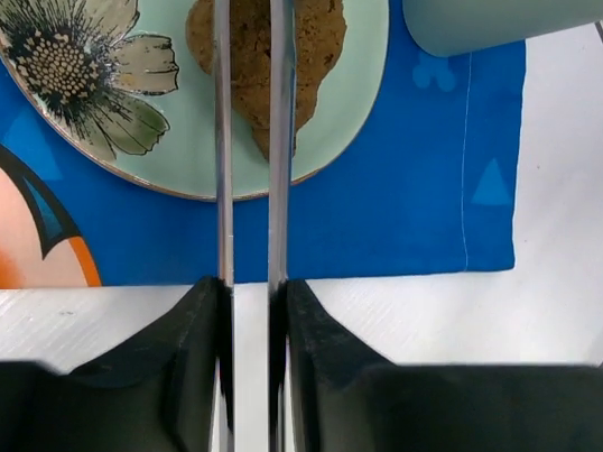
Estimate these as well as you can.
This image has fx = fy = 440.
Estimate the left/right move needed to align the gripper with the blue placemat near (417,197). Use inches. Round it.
right: 4 in
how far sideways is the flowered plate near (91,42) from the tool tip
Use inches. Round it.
left: 3 in
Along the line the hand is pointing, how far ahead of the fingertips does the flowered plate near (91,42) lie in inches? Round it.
4 in
